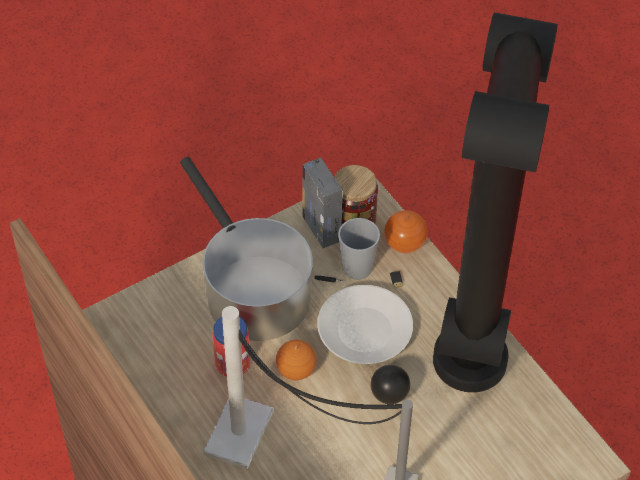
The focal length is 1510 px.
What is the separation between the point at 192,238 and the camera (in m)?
4.039

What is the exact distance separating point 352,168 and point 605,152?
1.557 m

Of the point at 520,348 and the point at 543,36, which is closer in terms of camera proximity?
the point at 543,36

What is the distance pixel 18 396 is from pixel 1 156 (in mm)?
795

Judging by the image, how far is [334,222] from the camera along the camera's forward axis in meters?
2.851

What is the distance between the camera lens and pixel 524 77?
7.719ft

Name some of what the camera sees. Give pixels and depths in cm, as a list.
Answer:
- plate (365, 324): 278.8 cm
- jar (358, 193): 283.1 cm

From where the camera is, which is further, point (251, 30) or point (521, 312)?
point (251, 30)

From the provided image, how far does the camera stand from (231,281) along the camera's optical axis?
2846 millimetres

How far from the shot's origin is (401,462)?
2.506m

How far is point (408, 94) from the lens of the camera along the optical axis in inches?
171.79

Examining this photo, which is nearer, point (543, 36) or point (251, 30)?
point (543, 36)

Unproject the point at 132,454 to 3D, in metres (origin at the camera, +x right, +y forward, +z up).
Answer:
(-0.311, 2.496, -0.355)

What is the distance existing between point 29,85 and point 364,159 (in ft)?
3.303

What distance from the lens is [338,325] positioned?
9.142 feet

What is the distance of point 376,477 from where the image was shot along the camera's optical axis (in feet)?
8.528

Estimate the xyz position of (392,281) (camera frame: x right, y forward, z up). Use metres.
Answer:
(0.137, 2.845, -0.078)

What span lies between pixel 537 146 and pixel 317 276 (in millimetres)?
770
